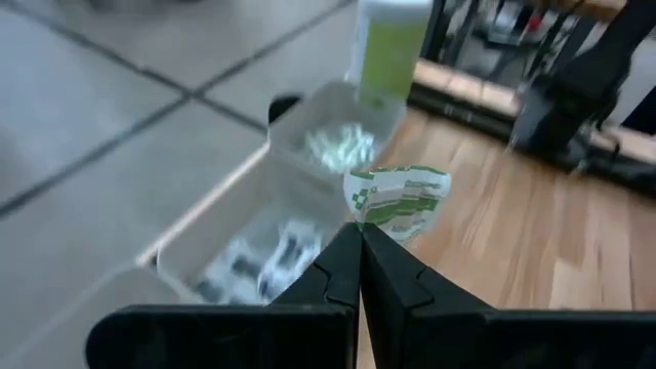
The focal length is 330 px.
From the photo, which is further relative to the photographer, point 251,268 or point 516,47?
point 516,47

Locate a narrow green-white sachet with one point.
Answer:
(398, 200)

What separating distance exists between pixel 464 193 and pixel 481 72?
2.13 m

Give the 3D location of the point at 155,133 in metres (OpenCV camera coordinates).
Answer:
(-0.951, -0.292, 1.796)

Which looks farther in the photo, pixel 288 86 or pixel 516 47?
pixel 516 47

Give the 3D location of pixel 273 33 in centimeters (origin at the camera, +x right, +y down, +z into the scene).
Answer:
(-45.9, -124.4, 266.7)

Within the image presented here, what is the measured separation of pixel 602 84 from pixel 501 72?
7.050 ft

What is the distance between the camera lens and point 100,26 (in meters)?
2.59

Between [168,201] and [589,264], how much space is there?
1.50 m

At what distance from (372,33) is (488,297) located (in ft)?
1.27

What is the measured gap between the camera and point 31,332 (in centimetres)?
108.7

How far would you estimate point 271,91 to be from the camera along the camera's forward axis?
83.59 inches

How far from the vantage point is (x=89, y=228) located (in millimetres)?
1373

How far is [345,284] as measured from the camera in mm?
67

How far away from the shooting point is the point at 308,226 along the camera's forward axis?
1.415 feet

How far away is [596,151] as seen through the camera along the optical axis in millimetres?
552

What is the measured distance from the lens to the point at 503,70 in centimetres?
233.7

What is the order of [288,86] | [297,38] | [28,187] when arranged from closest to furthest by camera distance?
1. [28,187]
2. [288,86]
3. [297,38]
